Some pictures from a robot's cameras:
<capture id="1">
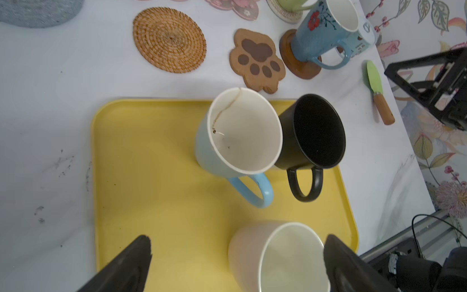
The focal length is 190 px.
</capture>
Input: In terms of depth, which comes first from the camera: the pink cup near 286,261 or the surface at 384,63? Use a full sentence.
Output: Depth-wise, of the pink cup near 286,261 and the surface at 384,63, the nearer is the pink cup near 286,261.
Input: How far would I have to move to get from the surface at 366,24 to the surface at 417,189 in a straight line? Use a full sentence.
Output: From the surface at 366,24 to the surface at 417,189 it is 0.412 m.
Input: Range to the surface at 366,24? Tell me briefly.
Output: The surface at 366,24 sits 0.449 m from the camera.
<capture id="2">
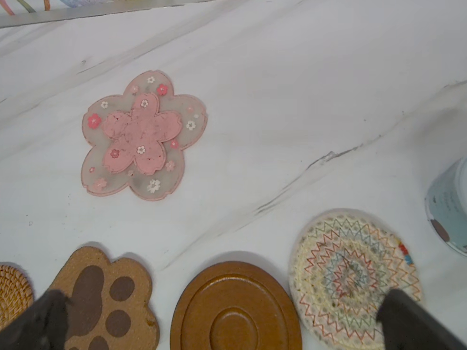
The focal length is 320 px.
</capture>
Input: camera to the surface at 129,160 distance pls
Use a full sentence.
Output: The range from the camera to the surface at 129,160 is 0.353 m.
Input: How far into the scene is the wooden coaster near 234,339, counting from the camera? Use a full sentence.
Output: The image puts the wooden coaster near 234,339 at a depth of 0.286 m.
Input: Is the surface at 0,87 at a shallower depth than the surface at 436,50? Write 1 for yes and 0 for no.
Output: 0
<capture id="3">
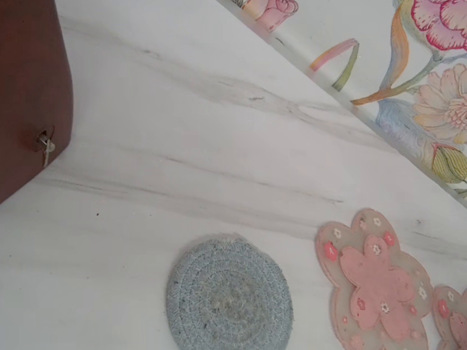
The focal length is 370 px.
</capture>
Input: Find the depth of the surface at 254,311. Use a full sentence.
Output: The z-distance from the camera to the surface at 254,311 is 0.288 m.
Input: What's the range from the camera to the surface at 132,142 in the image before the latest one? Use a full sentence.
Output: Seen from the camera, the surface at 132,142 in the image before the latest one lies at a depth of 0.359 m.
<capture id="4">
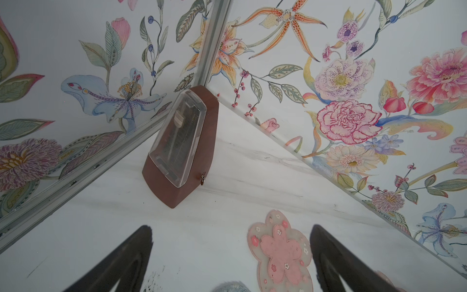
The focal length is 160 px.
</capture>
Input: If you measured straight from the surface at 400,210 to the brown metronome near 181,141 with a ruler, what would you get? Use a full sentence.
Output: Going straight from the surface at 400,210 to the brown metronome near 181,141 covers 0.743 m.
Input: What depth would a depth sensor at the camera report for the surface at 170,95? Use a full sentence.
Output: The camera is separated from the surface at 170,95 by 0.477 m.
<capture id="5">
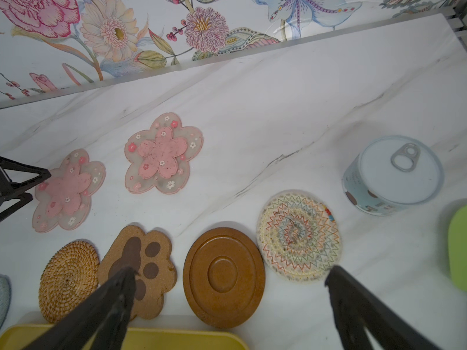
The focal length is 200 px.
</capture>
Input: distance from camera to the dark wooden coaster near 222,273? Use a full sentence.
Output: The camera sees the dark wooden coaster near 222,273 at a depth of 0.264 m.
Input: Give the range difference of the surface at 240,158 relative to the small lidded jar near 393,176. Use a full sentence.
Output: The depth of the surface at 240,158 exceeds that of the small lidded jar near 393,176 by 0.105 m.
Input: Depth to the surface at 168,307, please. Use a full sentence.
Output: Relative to the camera, the surface at 168,307 sits at a depth of 0.269 m.
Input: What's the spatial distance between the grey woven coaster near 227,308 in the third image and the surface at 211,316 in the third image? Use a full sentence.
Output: Going straight from the grey woven coaster near 227,308 in the third image to the surface at 211,316 in the third image covers 0.016 m.
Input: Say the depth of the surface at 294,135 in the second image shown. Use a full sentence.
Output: The camera is separated from the surface at 294,135 in the second image shown by 0.332 m.
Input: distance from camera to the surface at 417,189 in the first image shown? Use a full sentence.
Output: Looking through the camera, the surface at 417,189 in the first image shown is about 0.478 m away.
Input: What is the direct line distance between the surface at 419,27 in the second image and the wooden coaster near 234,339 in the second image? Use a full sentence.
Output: As the crow flies, the surface at 419,27 in the second image to the wooden coaster near 234,339 in the second image is 0.352 m.
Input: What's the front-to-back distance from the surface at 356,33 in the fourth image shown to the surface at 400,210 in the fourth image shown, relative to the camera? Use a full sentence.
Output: The range offset of the surface at 400,210 in the fourth image shown beyond the surface at 356,33 in the fourth image shown is 0.181 m.
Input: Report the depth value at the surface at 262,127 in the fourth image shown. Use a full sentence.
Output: The estimated depth of the surface at 262,127 in the fourth image shown from the camera is 0.588 m.
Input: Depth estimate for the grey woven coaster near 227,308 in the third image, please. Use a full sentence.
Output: From where the picture was taken, the grey woven coaster near 227,308 in the third image is about 0.278 m away.
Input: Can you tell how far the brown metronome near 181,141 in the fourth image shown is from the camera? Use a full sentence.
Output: The brown metronome near 181,141 in the fourth image shown appears at a camera distance of 0.228 m.
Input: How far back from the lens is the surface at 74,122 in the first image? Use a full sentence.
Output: The camera sees the surface at 74,122 in the first image at a depth of 0.219 m.
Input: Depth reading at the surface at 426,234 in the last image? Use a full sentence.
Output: Looking through the camera, the surface at 426,234 in the last image is about 0.237 m away.
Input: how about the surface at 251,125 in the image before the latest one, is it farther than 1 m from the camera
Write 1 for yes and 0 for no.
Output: 0
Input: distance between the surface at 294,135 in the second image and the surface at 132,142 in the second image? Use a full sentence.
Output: The 3D distance between the surface at 294,135 in the second image and the surface at 132,142 in the second image comes to 0.181 m.
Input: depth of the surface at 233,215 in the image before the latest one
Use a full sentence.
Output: From where the picture was taken, the surface at 233,215 in the image before the latest one is about 0.341 m away.
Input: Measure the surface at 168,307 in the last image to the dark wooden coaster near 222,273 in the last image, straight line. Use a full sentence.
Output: In the real scene, the surface at 168,307 in the last image and the dark wooden coaster near 222,273 in the last image are separated by 0.086 m, point to point.
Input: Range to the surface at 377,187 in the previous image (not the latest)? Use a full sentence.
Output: By my estimate, the surface at 377,187 in the previous image (not the latest) is 0.536 m from the camera.
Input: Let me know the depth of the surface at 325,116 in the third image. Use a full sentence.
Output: In camera coordinates, the surface at 325,116 in the third image has a depth of 0.448 m.
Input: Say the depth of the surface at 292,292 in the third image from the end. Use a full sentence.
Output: Along the camera's viewing axis, the surface at 292,292 in the third image from the end is 0.319 m out.
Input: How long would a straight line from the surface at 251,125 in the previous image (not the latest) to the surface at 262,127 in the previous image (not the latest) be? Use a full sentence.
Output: A straight line from the surface at 251,125 in the previous image (not the latest) to the surface at 262,127 in the previous image (not the latest) would be 0.064 m long.
